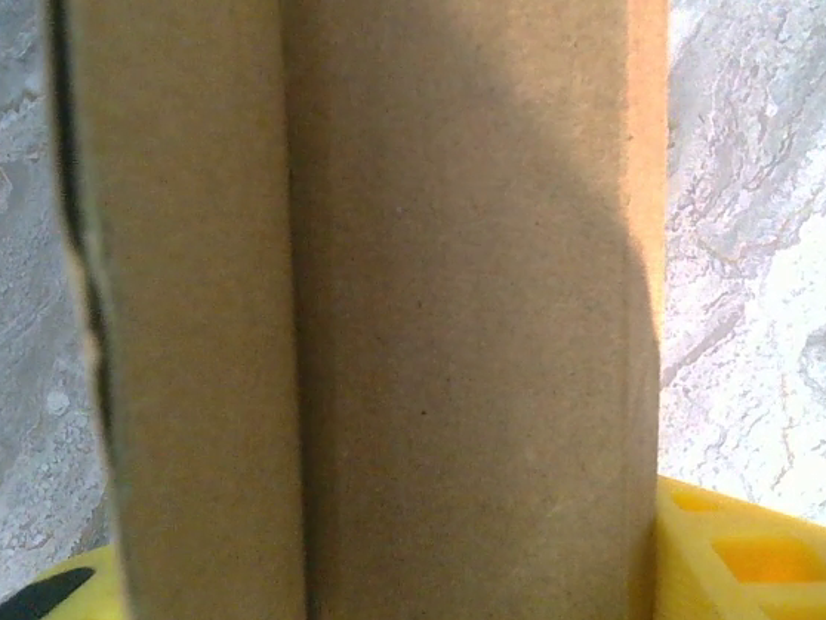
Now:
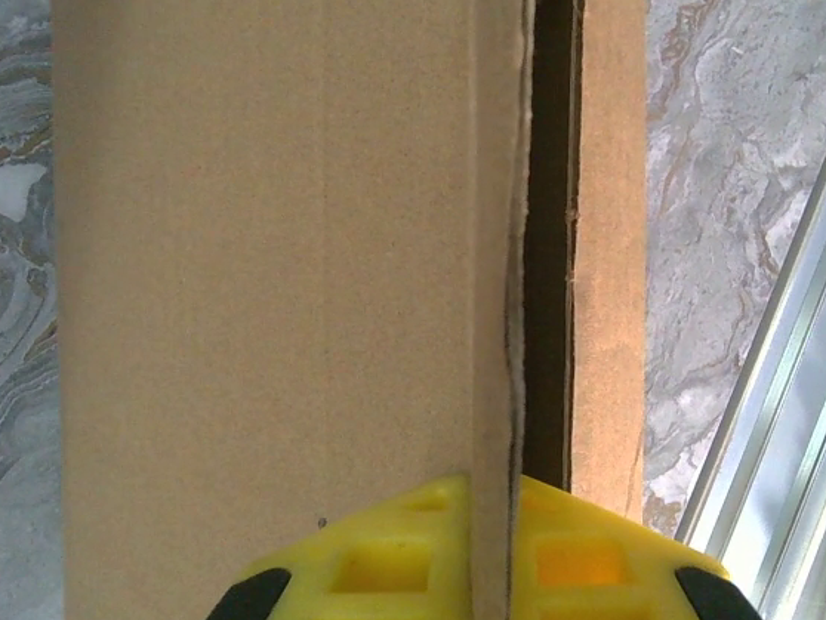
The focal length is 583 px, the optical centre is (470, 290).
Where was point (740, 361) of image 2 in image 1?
out of view
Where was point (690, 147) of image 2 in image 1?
out of view
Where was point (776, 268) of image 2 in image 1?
out of view
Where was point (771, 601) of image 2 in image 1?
out of view
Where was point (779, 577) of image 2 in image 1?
out of view
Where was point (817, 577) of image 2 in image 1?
out of view
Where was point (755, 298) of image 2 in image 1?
out of view
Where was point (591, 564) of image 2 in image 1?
on the gripper
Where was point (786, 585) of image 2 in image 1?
out of view
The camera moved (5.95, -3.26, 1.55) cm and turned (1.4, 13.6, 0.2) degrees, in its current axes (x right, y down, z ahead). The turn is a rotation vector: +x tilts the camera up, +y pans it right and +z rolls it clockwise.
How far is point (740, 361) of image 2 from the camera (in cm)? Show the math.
Match in image 1: out of view, so can't triangulate
Depth by eye ≈ 25.5 cm
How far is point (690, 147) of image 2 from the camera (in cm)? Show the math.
Match in image 1: out of view, so can't triangulate
Depth by eye ≈ 24.8 cm
